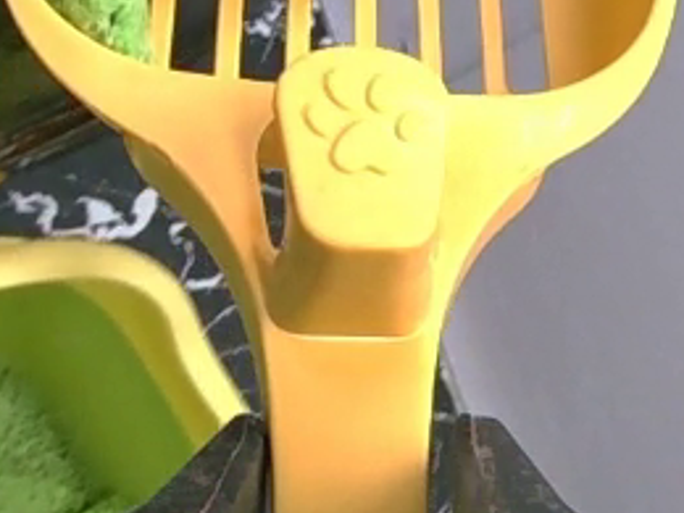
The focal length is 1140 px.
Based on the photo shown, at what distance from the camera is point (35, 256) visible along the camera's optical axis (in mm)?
393

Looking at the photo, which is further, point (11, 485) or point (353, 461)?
point (11, 485)

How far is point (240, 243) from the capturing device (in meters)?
0.138

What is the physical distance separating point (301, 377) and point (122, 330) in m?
0.307

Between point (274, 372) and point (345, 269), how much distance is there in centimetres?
1.7

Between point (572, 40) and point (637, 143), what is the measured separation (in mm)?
451

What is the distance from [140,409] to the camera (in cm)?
46.0

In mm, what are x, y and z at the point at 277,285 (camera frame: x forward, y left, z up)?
(131, 7, -3)

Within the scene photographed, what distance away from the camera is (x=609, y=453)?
0.644 m

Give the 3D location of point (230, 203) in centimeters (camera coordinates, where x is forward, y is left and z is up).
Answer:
(14.0, 1.3, 0.6)

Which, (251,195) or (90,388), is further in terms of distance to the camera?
(90,388)

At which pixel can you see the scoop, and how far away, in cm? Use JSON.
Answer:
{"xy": [359, 167], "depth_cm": 12.3}

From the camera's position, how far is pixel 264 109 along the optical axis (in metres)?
0.145

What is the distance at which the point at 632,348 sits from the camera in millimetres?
627

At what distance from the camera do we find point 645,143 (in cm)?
61.0

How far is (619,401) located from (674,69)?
18.6 cm

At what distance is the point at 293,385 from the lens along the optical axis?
130mm
